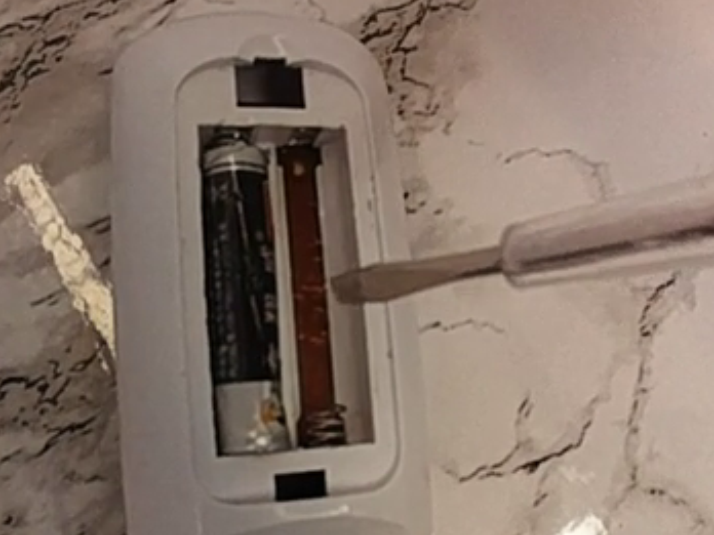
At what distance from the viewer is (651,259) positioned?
0.050 m

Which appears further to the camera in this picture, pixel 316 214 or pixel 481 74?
pixel 481 74

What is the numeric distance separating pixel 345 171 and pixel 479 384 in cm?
4.5

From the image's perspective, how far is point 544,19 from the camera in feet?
0.475

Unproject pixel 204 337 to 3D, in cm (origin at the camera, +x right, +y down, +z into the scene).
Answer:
(-2.0, 0.9, 8.7)

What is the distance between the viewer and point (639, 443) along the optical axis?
0.124 meters

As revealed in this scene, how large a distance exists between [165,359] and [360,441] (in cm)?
2.8

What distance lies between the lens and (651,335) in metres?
0.131

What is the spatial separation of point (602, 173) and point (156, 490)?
10.5 centimetres

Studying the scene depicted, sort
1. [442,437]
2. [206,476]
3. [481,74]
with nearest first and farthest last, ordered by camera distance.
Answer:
[206,476] → [442,437] → [481,74]

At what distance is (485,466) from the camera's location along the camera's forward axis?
4.52 inches

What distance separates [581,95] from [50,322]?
114 millimetres

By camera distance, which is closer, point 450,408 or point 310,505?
point 310,505

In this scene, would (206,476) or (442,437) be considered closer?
(206,476)

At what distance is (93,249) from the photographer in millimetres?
107

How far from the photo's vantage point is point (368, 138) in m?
0.103

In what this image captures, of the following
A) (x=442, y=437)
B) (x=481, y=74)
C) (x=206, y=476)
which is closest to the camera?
(x=206, y=476)

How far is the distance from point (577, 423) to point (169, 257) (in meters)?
0.079

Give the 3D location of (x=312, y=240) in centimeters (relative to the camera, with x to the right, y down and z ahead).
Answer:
(-0.6, -0.4, 9.7)

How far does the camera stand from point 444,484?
11.2 cm

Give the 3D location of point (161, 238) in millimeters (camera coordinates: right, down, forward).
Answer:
(-26, -4, 90)

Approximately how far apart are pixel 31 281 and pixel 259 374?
44 mm

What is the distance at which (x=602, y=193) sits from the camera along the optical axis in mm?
136
